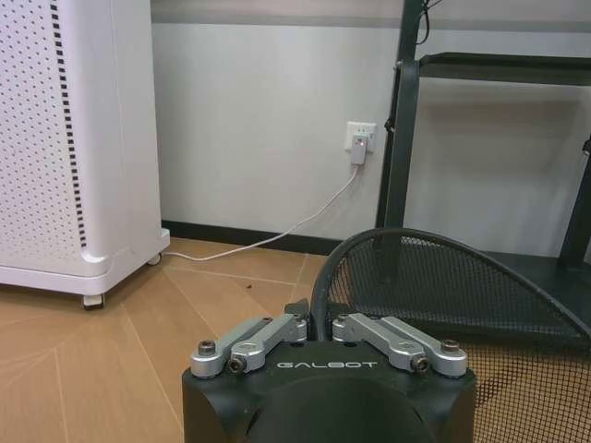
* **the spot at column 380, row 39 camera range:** 101 centimeters
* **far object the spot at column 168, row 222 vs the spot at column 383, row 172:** the spot at column 168, row 222
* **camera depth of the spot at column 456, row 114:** 103 centimeters
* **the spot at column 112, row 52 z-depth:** 73 centimeters
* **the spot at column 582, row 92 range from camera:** 96 centimeters
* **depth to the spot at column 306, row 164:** 114 centimeters
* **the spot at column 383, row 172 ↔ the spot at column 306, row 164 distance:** 26 centimeters
